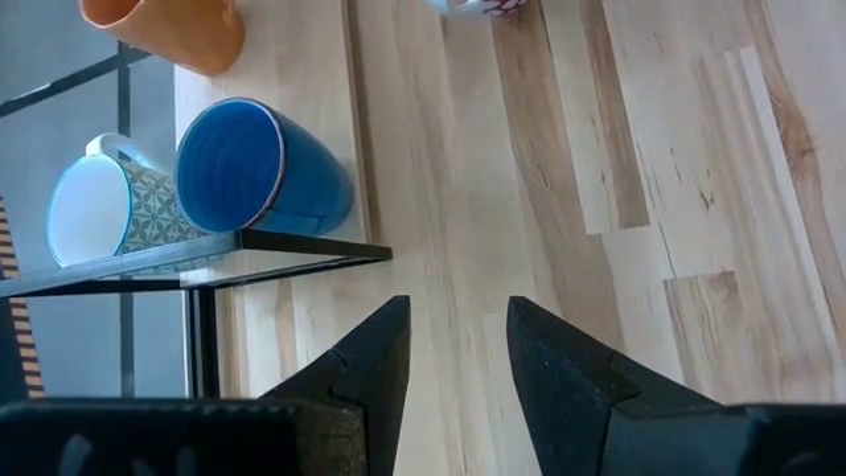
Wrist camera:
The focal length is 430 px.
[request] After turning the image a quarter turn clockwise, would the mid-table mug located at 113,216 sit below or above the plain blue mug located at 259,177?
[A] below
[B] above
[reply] [B]
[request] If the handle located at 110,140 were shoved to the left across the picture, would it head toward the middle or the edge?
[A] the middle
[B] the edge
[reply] [B]
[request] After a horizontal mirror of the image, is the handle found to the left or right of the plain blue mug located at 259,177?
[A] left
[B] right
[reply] [B]
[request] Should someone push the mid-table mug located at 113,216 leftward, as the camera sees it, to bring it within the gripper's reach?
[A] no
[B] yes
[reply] [A]
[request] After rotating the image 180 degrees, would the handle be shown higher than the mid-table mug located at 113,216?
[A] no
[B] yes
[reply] [A]
